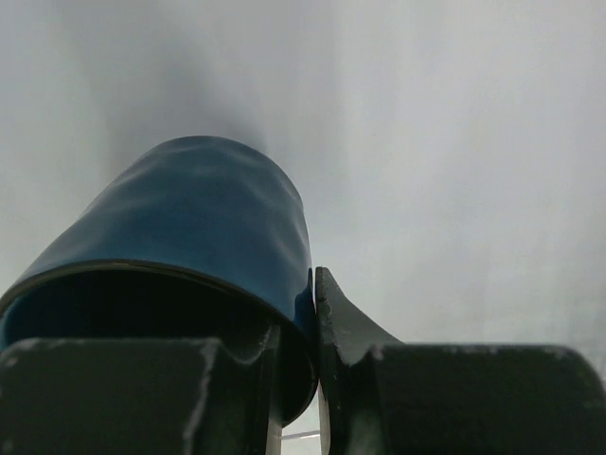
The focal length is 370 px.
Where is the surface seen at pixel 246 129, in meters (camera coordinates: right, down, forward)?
(-0.030, -0.051, 0.188)

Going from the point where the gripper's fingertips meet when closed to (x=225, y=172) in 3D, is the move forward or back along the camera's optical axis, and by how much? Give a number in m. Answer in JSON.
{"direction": "back", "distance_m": 0.026}

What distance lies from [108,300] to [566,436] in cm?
13.3

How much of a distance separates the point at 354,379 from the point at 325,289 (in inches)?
2.61

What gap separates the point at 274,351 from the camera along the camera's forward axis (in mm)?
74

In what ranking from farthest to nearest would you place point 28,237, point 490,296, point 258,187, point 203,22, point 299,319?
point 490,296 → point 28,237 → point 203,22 → point 258,187 → point 299,319

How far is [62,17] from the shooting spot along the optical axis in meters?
0.16

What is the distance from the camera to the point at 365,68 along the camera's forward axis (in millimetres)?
184

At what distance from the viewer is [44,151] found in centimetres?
18.1

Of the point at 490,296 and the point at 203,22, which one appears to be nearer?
the point at 203,22

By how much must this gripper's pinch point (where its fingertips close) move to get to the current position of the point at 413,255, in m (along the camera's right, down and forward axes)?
(0.067, -0.002, 0.076)

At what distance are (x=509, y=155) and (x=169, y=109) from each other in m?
0.19

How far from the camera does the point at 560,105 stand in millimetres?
201

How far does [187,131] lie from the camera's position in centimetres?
18.5

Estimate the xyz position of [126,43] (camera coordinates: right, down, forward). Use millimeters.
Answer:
(-83, -86, 169)

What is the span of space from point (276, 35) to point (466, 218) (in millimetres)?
146

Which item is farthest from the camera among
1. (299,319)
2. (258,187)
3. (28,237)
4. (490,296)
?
(490,296)

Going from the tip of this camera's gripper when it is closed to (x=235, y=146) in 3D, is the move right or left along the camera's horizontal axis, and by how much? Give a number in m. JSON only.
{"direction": "left", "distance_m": 0.028}

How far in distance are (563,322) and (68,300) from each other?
29.8cm

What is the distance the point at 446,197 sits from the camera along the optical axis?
214mm

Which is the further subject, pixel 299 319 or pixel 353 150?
pixel 353 150

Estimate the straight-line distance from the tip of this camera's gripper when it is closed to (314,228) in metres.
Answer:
0.07

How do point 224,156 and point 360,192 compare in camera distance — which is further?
point 360,192

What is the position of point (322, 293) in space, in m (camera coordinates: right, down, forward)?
(0.005, 0.019, 0.110)

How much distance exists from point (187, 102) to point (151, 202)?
10.2 cm

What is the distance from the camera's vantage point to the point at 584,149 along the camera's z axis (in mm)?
212

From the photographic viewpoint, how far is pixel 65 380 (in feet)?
0.10
